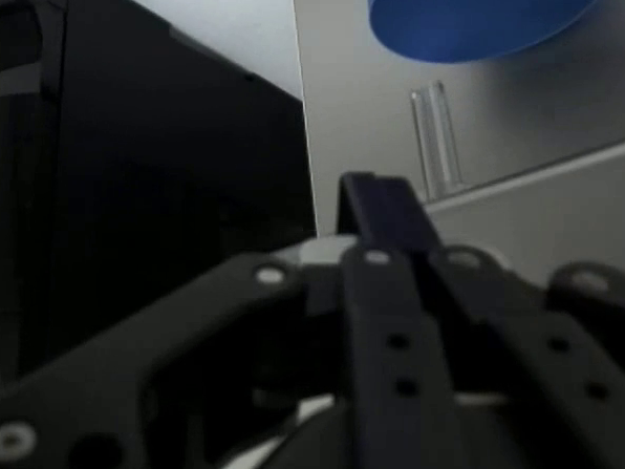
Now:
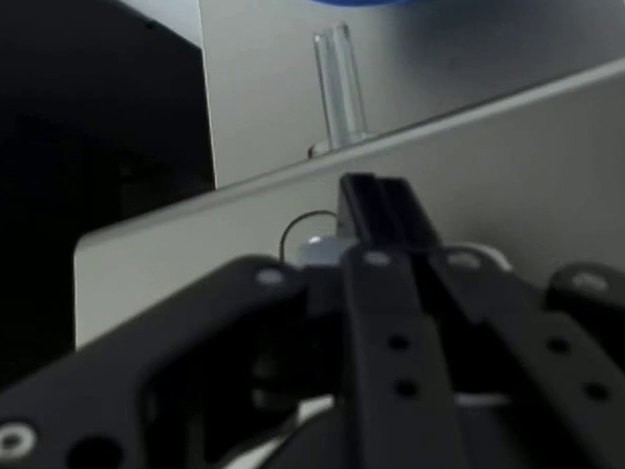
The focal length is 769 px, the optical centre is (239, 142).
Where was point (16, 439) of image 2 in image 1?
on the gripper
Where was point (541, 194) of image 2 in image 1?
out of view
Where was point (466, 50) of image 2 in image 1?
[559, 104]
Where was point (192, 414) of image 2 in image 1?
on the gripper
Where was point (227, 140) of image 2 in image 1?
[327, 189]
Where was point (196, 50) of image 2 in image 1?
[297, 102]
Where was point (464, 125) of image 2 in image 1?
[555, 178]
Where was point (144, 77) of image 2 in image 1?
[244, 128]
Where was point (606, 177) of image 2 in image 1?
out of view
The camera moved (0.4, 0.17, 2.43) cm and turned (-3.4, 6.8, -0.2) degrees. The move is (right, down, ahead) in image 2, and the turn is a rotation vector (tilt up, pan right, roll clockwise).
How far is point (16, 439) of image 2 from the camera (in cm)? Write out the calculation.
Same point in image 1: it moves with the camera, so can't triangulate
Depth by eye ≈ 8.6 cm
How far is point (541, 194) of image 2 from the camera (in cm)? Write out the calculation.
Same point in image 1: out of view, so can't triangulate
Depth by eye ≈ 17.8 cm
